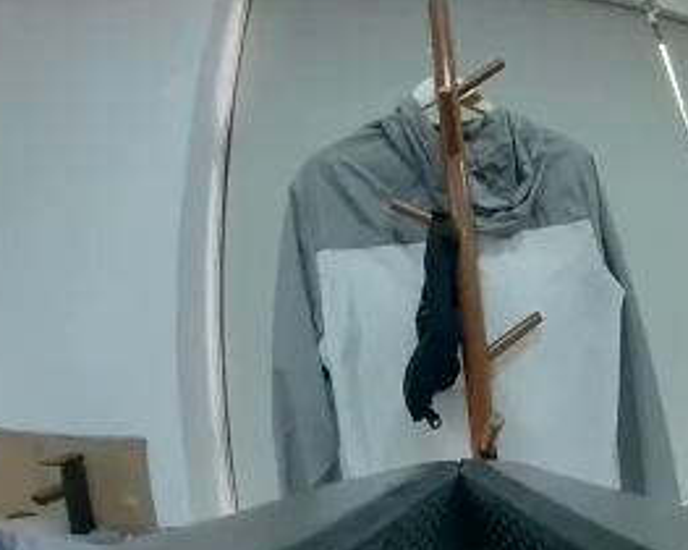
Query: The point at (x=592, y=74) vs the point at (x=524, y=388): how much deeper into the scene is the first in mm? A rough figure will do. Write numbers in words.
Result: seven hundred fifty-three millimetres
Query: Distance of the rack located at (x=459, y=229) from the lens in mm? A rough figure will do. Write numbers in words.
Result: four hundred eighty-four millimetres
Query: Compare the depth of the point at (x=378, y=6) and the point at (x=359, y=250). Which is farther?
Result: the point at (x=378, y=6)
Query: Looking at this photo, what's the depth of the point at (x=105, y=386) in mm? A rough figure will do. Write numbers in words.
Result: eight hundred ninety-four millimetres
Query: So how far away from us is the point at (x=218, y=124) in this picture in mm? A rough figure will do. Write numbers in words.
Result: one thousand one hundred sixty-seven millimetres
Query: I need the actual distance from the point at (x=105, y=386) to the rack located at (x=459, y=229), not the on-screen one. [mm] A rough figure will do. Write numbers in words.
Result: eight hundred seventy-five millimetres
